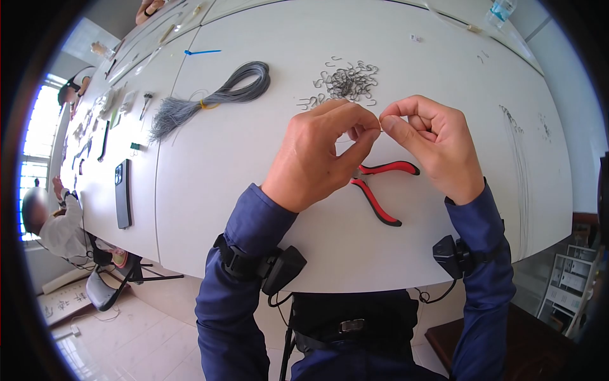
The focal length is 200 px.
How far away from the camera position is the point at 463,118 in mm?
129

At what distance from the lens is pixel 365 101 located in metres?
0.249

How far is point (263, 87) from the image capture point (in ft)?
0.838

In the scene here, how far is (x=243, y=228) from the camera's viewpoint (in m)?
0.183

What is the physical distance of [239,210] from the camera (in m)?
0.193

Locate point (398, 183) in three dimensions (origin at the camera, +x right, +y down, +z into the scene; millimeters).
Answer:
(106, -22, 237)

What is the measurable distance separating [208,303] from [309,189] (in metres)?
0.190

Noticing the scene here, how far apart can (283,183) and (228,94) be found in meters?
0.210

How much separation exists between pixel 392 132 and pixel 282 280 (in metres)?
0.202

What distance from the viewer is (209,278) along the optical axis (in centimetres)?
19.9

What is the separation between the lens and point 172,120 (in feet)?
0.883

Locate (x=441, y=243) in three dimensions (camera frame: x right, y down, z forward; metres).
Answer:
(0.154, 0.053, 0.202)

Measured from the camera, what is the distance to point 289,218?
0.649ft

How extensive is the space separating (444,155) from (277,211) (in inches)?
6.36

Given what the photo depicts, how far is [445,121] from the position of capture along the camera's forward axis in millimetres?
136

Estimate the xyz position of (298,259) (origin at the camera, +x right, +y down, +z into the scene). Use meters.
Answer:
(-0.022, 0.067, 0.215)

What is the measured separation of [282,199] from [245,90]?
205 mm
